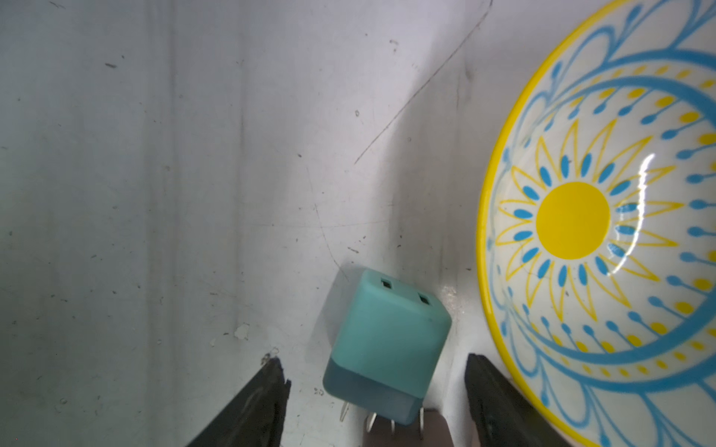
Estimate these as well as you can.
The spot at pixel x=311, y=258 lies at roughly 12 centimeters from the camera.
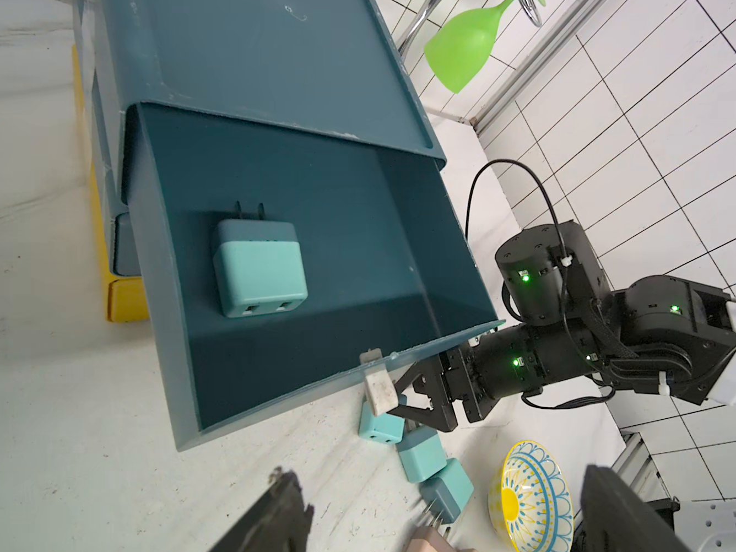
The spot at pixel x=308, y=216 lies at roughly 26 centimeters from the camera.
